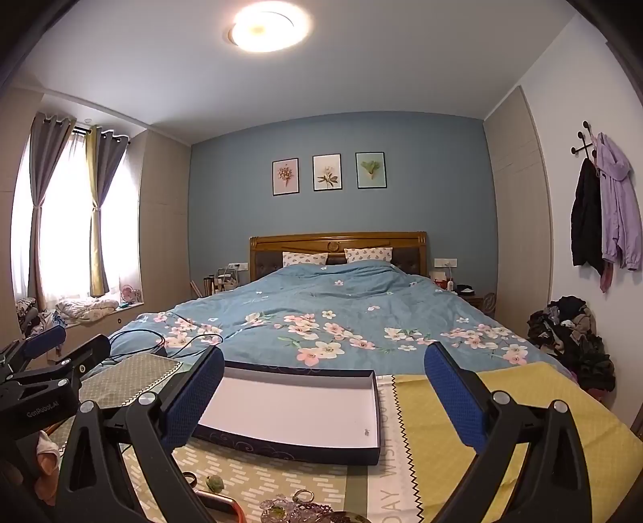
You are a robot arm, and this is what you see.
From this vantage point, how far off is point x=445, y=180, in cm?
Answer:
About 216.5 centimetres from the camera.
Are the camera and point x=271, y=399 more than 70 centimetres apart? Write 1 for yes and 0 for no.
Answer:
0
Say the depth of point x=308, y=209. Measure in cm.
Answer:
246.0 centimetres, roughly.
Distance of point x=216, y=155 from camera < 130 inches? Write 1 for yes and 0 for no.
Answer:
1
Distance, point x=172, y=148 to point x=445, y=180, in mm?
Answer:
My estimate is 3123 millimetres.
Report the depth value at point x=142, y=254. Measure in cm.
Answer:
That's 202.3 centimetres.
